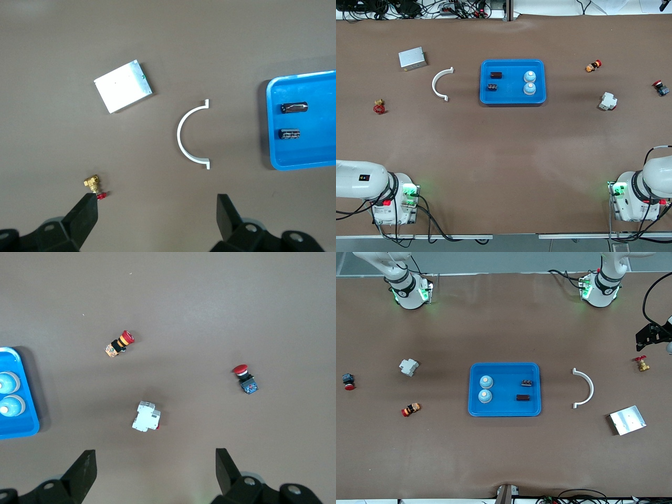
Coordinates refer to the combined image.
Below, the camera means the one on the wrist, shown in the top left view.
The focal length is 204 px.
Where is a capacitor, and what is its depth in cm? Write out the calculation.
Location: (294, 108)
Opposite edges: (281, 108), (307, 106)
Size in pixels = sqrt((307 - 281)**2 + (108 - 106)**2) = 26 px
Real size ~ 6.8 cm
Depth = focal length * real size / size in pixels = 204 * 6.8 / 26 = 53.4 cm
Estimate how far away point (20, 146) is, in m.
0.608
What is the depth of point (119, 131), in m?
0.599
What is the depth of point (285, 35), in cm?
55.9
